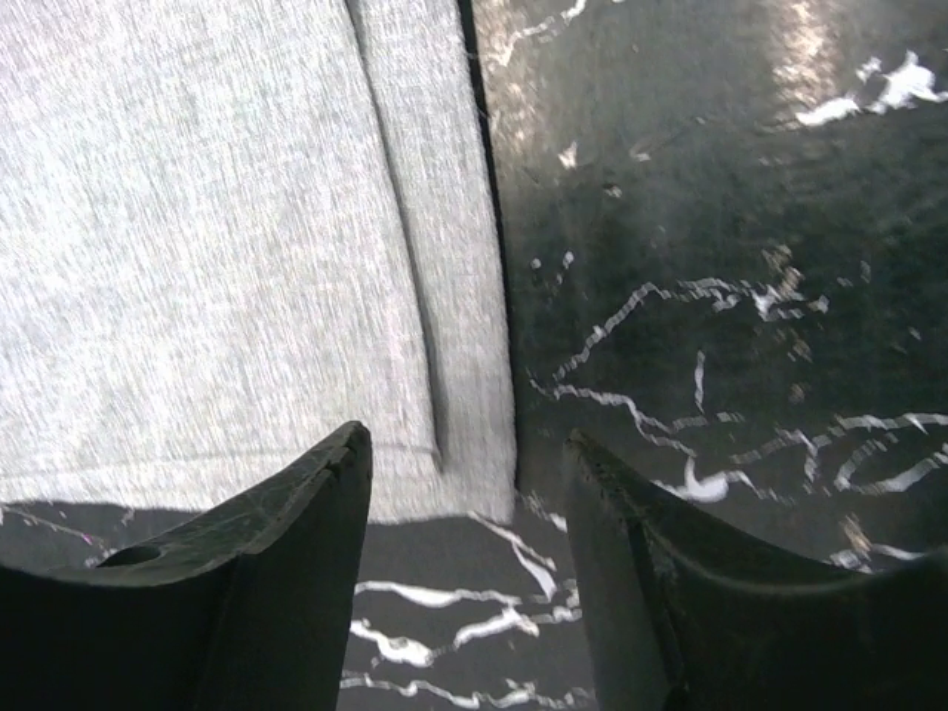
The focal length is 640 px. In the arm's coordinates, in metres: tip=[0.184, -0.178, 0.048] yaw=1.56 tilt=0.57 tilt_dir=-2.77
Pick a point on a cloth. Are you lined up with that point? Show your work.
Cloth: at (142, 310)
Going straight down, the gripper lands at: (496, 378)
Error right in the image ~ -0.114 m
Error up in the image ~ 0.013 m
Image right, in the arm's axes = (cos(yaw), sin(yaw)) = (cos(1.56), sin(1.56)) = (0.011, 1.000)
Image up, in the arm's axes = (-sin(yaw), cos(yaw)) = (-1.000, 0.011)
Move = error right * image right + error up * image up = -0.114 * (0.011, 1.000) + 0.013 * (-1.000, 0.011) = (-0.014, -0.114) m
Goal = tip + move = (0.184, -0.178) + (-0.014, -0.114) = (0.170, -0.292) m
Length of the move = sqrt((-0.014)**2 + (-0.114)**2) = 0.115 m
Lined up (within 0.02 m)? 0.115 >= 0.02, so no
